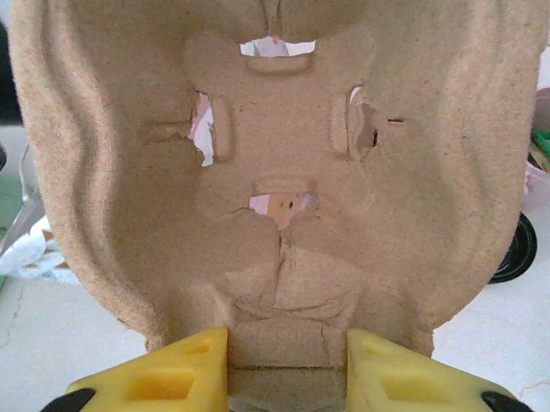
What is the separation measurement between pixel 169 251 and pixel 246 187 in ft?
0.10

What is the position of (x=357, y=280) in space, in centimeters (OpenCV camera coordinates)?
(2.1, 1.9, 9.8)

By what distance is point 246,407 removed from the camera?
93 millimetres

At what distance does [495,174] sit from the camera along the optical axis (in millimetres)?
76

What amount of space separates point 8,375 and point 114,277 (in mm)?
568

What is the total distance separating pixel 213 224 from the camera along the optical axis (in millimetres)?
109

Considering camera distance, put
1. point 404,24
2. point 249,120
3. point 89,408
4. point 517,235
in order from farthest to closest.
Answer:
point 517,235
point 249,120
point 404,24
point 89,408

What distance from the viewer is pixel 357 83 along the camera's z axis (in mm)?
107

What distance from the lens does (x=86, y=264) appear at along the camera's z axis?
8.2 centimetres

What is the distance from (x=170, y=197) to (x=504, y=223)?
7.9 cm

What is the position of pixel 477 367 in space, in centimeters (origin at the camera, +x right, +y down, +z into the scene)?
(21.8, 17.4, 39.7)

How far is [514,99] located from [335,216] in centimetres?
5.4

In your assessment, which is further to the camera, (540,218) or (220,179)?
(540,218)

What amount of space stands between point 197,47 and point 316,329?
8.0 cm

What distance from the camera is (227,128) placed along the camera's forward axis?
0.370 ft

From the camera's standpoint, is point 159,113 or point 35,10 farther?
point 159,113

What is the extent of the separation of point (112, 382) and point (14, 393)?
0.57m

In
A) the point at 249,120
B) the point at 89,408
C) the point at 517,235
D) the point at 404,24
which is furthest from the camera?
the point at 517,235

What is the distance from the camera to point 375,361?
74mm

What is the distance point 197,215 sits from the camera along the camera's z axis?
0.11 m

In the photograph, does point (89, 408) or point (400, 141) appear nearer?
point (89, 408)

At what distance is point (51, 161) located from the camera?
7.5 cm

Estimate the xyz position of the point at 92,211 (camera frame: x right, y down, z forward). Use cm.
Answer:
(-3.9, 0.1, 8.1)
